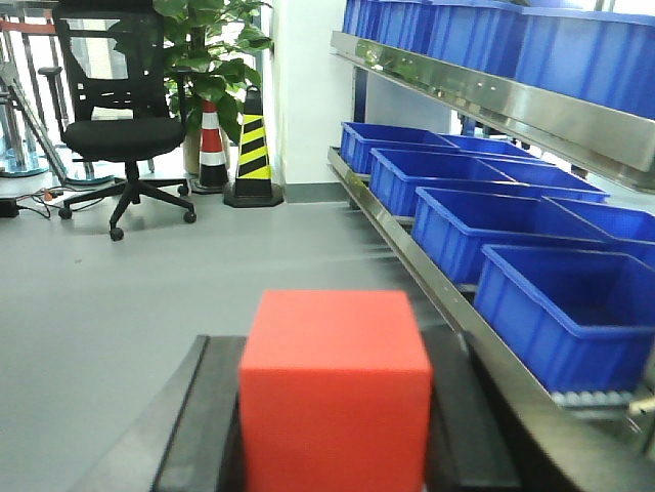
depth reading for the magnetic block at 337,395: 3.3 in
depth reading for the steel shelf rack at 482,101: 45.9 in
depth reading for pixel 264,361: 3.3 in
